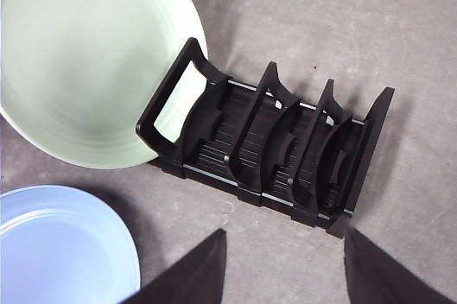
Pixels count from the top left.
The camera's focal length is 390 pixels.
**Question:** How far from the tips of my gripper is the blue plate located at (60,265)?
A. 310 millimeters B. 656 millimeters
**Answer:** A

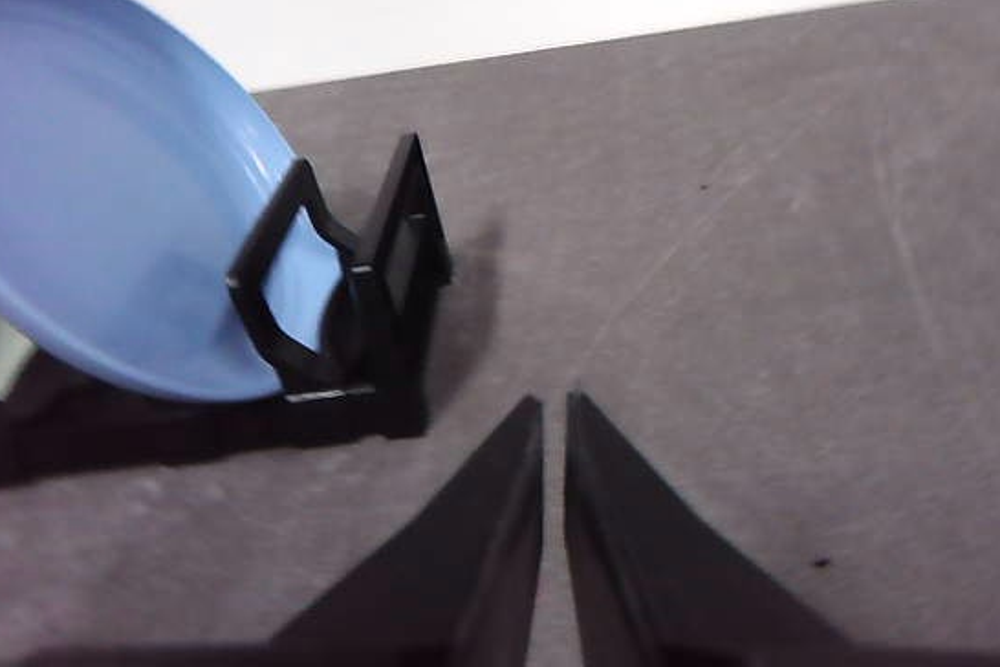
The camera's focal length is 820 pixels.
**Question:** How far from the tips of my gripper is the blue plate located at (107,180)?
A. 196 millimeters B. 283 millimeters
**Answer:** B

